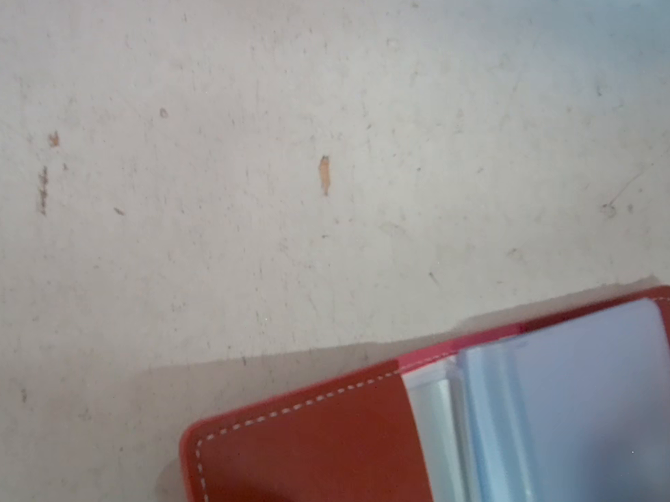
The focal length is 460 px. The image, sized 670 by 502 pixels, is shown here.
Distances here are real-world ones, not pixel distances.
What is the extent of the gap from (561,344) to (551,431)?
2.2 centimetres

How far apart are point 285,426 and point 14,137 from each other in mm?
85

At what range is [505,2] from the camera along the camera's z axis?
156 mm

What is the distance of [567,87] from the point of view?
0.530ft

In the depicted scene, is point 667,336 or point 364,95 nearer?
point 364,95

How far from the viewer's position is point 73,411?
3.52 inches

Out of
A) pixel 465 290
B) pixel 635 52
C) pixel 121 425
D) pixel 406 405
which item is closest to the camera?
pixel 121 425

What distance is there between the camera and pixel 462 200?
13.9 centimetres

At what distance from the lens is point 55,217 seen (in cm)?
9.4

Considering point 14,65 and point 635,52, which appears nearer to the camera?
point 14,65

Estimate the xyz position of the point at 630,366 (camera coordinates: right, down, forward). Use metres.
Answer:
(0.081, 0.032, 0.145)

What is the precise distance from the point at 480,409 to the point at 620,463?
0.047 m

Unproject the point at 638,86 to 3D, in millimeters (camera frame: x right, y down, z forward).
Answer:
(94, -48, 174)

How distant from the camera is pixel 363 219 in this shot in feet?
0.411

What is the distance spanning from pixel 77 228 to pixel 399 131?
0.285 ft

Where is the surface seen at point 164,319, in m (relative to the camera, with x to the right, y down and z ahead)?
(-0.040, 0.015, 0.101)

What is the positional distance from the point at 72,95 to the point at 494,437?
0.422 ft

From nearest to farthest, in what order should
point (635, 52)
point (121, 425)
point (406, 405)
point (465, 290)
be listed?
point (121, 425) < point (406, 405) < point (465, 290) < point (635, 52)

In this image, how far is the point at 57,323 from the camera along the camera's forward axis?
0.298 feet

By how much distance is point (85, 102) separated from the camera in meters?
0.101

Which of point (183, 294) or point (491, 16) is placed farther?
point (491, 16)

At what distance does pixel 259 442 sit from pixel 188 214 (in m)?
0.052

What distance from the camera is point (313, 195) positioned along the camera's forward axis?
0.395 feet
